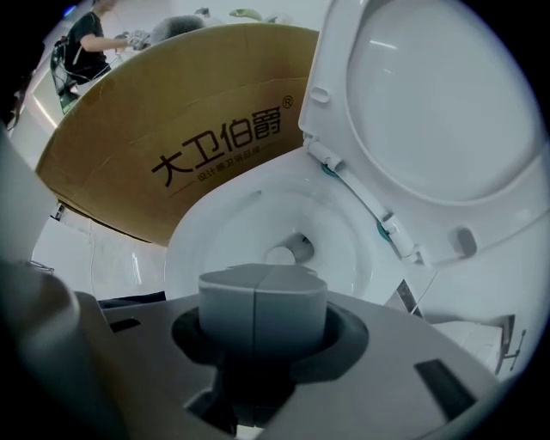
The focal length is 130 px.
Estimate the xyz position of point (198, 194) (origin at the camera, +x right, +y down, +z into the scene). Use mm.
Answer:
(-214, -81, 347)

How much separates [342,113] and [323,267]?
34.1cm

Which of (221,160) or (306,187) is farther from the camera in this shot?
(221,160)

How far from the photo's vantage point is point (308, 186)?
0.260 metres

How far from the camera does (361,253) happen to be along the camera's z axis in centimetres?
22.1

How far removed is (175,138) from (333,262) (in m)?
0.451

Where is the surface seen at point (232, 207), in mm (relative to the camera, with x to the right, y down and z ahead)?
(-85, -32, 270)

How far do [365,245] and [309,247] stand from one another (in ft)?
0.679

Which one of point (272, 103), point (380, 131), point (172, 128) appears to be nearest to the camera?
point (380, 131)

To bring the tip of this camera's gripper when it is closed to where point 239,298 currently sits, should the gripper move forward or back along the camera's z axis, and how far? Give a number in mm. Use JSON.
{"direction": "back", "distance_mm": 48}

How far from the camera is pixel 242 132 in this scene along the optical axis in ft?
0.909

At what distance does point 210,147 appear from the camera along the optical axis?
26.1cm

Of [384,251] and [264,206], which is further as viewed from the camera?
[264,206]

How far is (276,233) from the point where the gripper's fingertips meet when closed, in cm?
26.9

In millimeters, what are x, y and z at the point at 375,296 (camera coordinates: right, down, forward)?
(176, 128, 170)

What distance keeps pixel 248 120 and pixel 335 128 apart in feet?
0.650

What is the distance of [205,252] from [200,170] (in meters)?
0.203

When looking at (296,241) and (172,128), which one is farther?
(296,241)

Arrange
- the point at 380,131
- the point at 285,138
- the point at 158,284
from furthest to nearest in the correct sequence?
the point at 158,284 → the point at 285,138 → the point at 380,131

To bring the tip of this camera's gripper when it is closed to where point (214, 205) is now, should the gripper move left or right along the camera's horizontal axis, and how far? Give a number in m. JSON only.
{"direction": "left", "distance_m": 0.105}

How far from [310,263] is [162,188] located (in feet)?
1.500

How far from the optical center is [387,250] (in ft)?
0.627

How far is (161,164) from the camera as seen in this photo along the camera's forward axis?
22.0 cm

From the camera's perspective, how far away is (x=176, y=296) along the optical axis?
173mm

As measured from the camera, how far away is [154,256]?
59.8 centimetres

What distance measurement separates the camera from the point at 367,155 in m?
0.152

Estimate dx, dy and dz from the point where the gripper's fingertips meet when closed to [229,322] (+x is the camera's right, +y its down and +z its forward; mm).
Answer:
(-16, 2, -47)
